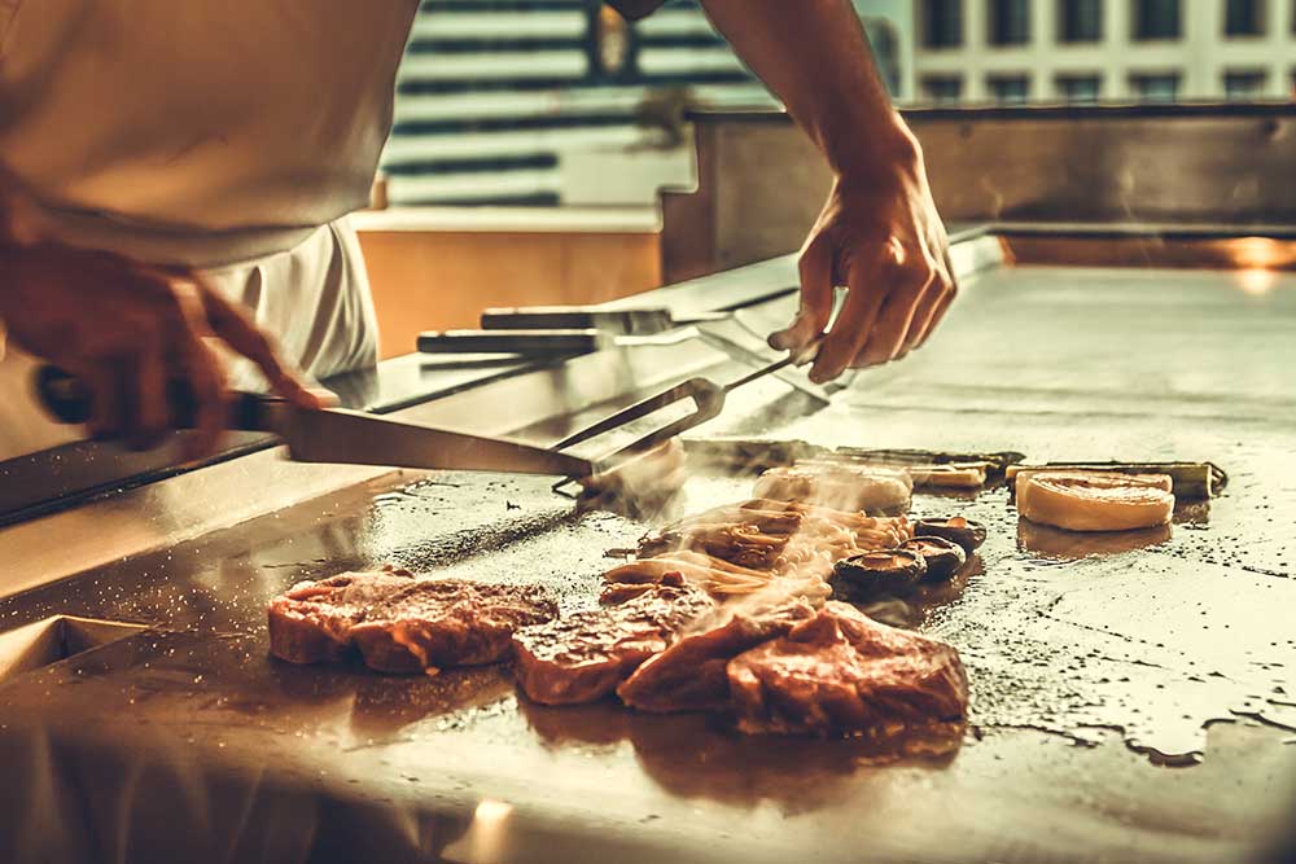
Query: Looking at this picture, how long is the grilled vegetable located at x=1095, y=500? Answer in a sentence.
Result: Along its longest axis, the grilled vegetable located at x=1095, y=500 measures 9 cm.
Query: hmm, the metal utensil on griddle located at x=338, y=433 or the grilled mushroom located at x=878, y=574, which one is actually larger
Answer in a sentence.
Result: By real-world size, the winner out of the metal utensil on griddle located at x=338, y=433 and the grilled mushroom located at x=878, y=574 is the metal utensil on griddle.
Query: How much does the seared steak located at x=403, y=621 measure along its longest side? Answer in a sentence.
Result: In real life, the seared steak located at x=403, y=621 is about 14 cm long.
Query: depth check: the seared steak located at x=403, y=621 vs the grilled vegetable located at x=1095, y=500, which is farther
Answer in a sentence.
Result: Depth comparison of the seared steak located at x=403, y=621 and the grilled vegetable located at x=1095, y=500: the farther is the grilled vegetable.
